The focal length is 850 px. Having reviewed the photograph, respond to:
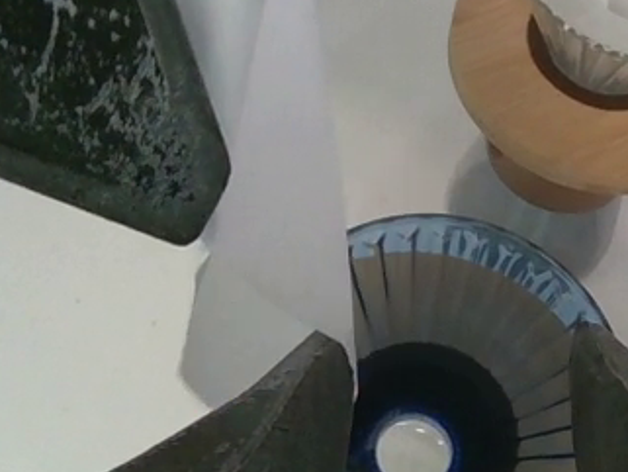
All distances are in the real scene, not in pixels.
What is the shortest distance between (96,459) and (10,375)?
0.06 m

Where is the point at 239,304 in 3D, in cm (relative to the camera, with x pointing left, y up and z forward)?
(1.0, -1.0, 12.5)

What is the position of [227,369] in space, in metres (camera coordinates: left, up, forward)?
(0.012, -0.020, 0.129)

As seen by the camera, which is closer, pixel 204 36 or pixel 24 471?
pixel 204 36

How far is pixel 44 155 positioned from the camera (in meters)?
0.10

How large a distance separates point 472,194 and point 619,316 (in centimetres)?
10.0

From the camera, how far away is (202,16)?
109mm

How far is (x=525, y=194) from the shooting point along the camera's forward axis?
354 mm

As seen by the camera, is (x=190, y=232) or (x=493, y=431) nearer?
(x=190, y=232)

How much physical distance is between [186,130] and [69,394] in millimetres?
324

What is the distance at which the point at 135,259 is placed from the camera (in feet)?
1.42

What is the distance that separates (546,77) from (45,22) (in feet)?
0.80

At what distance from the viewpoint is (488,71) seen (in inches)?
12.16

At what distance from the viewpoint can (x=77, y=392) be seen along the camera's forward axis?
1.326ft

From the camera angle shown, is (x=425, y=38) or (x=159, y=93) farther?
(x=425, y=38)

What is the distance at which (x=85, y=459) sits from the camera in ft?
1.28

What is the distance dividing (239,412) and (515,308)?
0.463 ft

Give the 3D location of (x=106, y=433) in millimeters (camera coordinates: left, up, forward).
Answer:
(89, -88, 396)

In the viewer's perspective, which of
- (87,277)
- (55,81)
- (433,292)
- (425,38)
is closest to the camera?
(55,81)

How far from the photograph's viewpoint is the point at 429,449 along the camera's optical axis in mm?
267

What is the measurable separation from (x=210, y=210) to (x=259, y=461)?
35 mm

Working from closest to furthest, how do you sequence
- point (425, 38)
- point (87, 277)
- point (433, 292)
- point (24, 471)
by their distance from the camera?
point (433, 292), point (24, 471), point (87, 277), point (425, 38)

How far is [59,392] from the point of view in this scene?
1.326 ft
